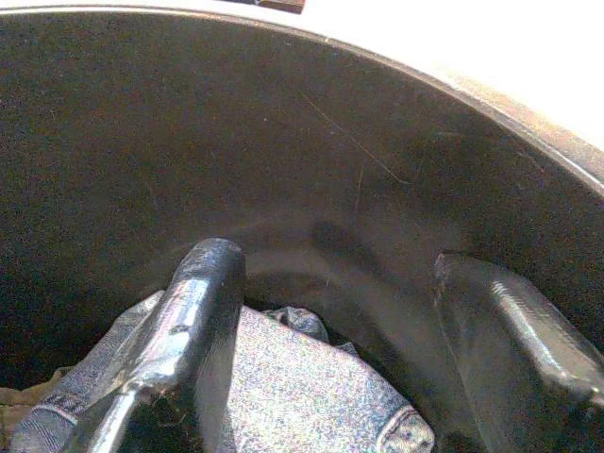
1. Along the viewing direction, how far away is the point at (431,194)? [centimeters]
approximately 11.7 cm
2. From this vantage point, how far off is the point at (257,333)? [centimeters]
approximately 24.4 cm
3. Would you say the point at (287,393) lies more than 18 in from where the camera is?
no
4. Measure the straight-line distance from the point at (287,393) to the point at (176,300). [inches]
approximately 6.8 in
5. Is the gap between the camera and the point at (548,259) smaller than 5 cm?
no
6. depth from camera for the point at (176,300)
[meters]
approximately 0.068 m
